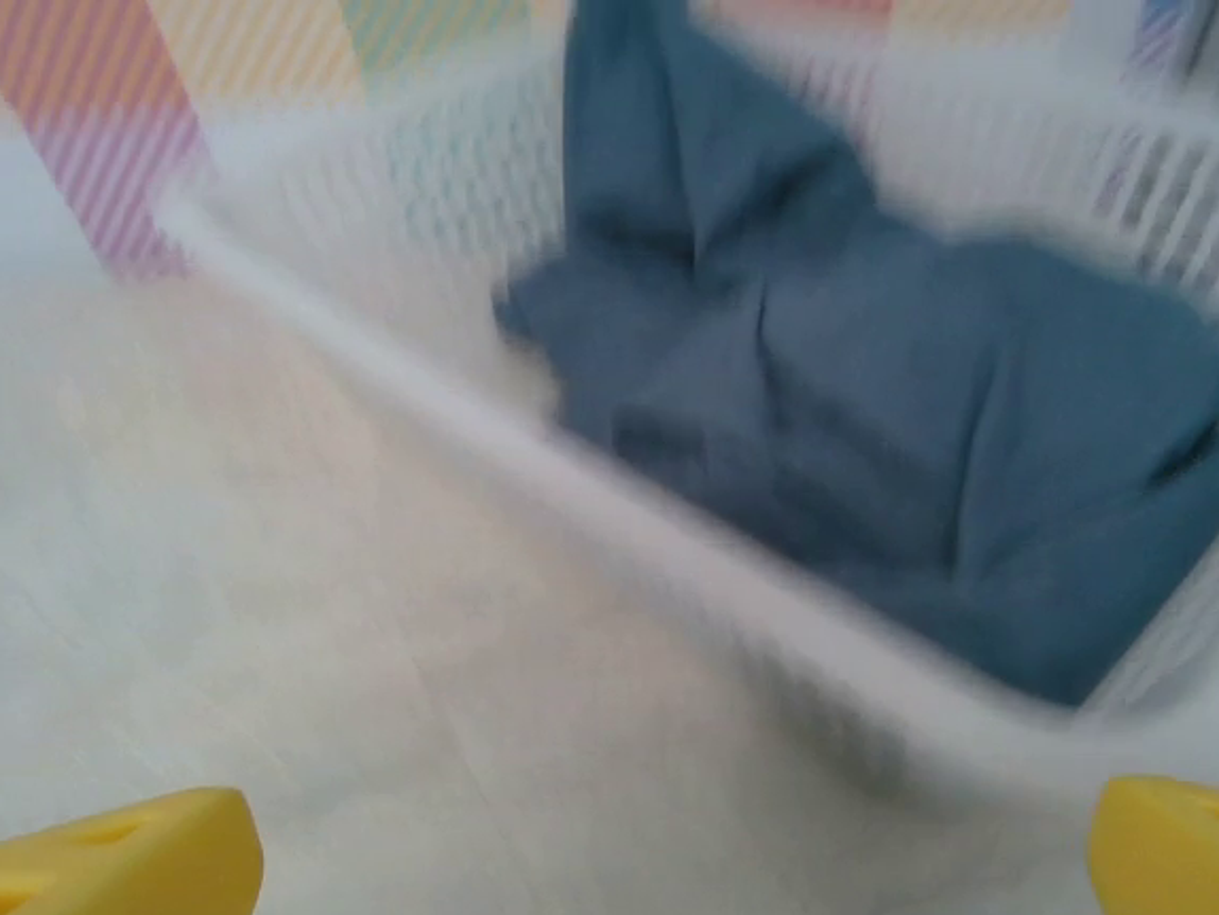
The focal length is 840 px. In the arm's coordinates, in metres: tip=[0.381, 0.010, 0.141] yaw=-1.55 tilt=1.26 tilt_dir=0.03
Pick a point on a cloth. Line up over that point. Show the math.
Cloth: at (971, 429)
Where the gripper would land: below the picture
Offset right in the picture ≈ 0.087 m
Offset up in the picture ≈ 0.152 m
Picture right, in the arm's axes = (cos(yaw), sin(yaw)) = (cos(-1.55), sin(-1.55)) = (0.021, -1.000)
Picture up, in the arm's axes = (-sin(yaw), cos(yaw)) = (1.000, 0.021)
Move = offset right * picture right + offset up * picture up = 0.087 * (0.021, -1.000) + 0.152 * (1.000, 0.021) = (0.154, -0.084) m
New position = tip + move = (0.381, 0.010) + (0.154, -0.084) = (0.535, -0.074) m
Length of the move = sqrt(0.154^2 + (-0.084)^2) = 0.175 m
Already lined up (within 0.02 m)? 0.175 >= 0.02, so no
